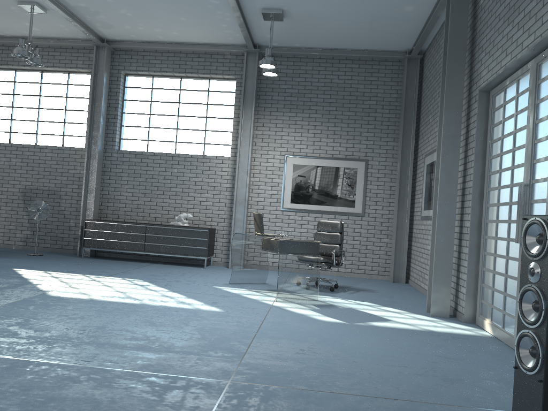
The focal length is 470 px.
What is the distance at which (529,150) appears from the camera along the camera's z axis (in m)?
3.96

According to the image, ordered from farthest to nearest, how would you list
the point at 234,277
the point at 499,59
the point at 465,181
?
1. the point at 234,277
2. the point at 465,181
3. the point at 499,59

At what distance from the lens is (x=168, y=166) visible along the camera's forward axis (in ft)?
28.9

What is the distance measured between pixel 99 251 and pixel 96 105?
107 inches

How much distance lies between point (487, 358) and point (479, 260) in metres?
1.59

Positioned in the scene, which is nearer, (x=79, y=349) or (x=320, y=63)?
(x=79, y=349)

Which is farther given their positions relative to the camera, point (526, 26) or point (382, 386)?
point (526, 26)

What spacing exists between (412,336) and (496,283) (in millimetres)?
1035

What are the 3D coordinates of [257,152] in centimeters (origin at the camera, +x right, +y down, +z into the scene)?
(-30, -97, 865)

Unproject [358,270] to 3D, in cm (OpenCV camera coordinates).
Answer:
(150, 115, 841)

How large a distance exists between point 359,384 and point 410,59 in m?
6.72

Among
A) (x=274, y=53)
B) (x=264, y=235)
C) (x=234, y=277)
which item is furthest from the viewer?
(x=274, y=53)

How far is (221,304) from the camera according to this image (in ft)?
16.6

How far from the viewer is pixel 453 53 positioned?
5.32m

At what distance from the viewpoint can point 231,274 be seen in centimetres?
656

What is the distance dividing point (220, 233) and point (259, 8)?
12.7 feet

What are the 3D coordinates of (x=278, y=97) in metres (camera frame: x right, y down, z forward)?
(0.08, -1.96, 8.65)

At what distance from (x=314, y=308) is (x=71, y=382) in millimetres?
3070

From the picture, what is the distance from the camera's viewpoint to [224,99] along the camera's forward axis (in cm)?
894

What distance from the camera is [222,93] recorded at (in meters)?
8.95

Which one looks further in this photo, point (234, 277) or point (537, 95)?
point (234, 277)

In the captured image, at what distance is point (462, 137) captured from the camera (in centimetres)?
556

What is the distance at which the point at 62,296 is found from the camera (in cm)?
486
